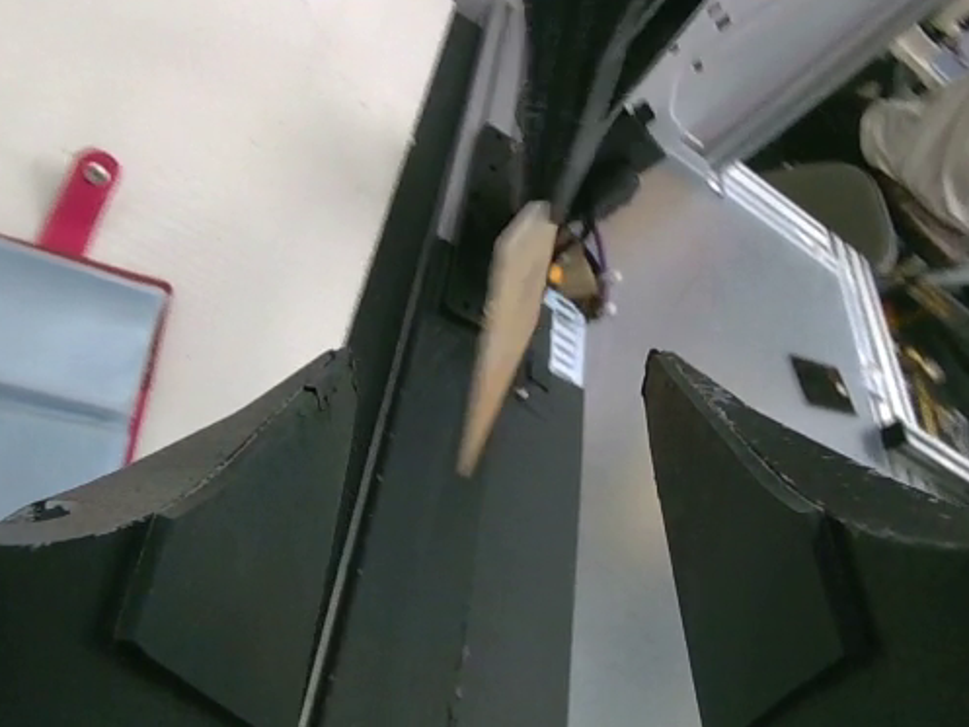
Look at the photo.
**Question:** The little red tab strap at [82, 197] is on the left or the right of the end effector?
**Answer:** Left.

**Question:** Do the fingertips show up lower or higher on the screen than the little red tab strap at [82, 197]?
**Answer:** Lower.

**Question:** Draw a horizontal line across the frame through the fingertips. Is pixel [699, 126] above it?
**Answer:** Yep.

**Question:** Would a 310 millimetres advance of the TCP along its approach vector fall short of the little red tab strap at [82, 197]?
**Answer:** Nope.

